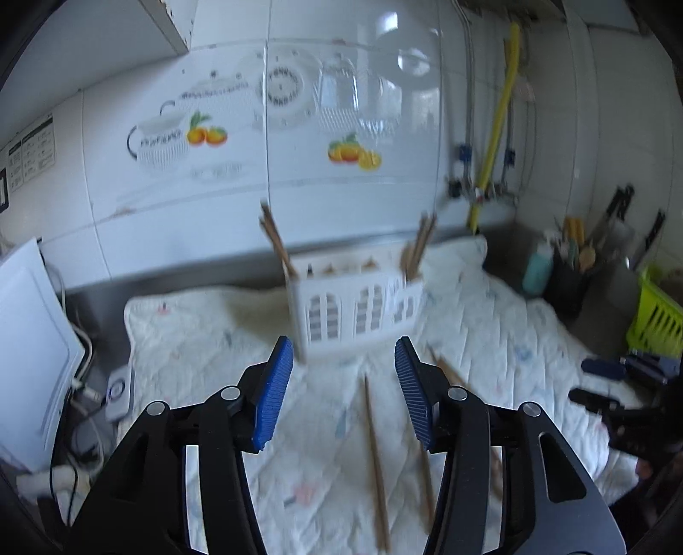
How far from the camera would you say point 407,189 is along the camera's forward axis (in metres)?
0.481

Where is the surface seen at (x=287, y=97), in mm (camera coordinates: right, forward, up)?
(-87, 330, 275)

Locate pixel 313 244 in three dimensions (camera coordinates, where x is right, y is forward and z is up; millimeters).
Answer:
(-54, 460, 55)

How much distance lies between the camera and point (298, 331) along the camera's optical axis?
332 mm

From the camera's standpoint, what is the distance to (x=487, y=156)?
475 millimetres

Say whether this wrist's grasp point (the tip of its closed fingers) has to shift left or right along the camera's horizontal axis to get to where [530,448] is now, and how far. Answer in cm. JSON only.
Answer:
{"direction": "right", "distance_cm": 5.0}

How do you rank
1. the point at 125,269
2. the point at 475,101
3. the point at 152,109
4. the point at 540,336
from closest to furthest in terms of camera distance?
the point at 152,109
the point at 125,269
the point at 540,336
the point at 475,101

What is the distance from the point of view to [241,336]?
1.324 feet

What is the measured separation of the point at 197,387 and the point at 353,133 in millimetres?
461

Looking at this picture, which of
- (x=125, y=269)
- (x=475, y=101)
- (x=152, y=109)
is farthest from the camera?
(x=475, y=101)

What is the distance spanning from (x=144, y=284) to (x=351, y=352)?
0.367 metres

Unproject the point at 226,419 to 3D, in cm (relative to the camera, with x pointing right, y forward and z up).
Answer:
(-3.3, 6.2, -4.1)

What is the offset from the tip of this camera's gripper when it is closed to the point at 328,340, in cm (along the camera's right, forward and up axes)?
(-2.0, 21.5, -5.1)

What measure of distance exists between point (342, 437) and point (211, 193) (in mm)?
389

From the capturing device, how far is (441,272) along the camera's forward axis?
0.556m

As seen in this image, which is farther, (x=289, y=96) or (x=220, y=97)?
(x=289, y=96)

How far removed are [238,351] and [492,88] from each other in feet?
2.479

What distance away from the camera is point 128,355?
0.337 metres

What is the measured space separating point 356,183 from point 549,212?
20.51 inches

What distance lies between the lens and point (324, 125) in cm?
37.3

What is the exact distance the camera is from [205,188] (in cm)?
35.4

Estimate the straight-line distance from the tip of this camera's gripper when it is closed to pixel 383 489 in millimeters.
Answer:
199

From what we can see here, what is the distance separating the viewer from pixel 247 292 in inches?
16.20

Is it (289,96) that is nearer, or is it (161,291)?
(289,96)

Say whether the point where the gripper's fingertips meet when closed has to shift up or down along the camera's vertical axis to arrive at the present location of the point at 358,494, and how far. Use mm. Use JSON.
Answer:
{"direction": "down", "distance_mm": 185}

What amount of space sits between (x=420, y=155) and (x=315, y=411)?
0.468 m
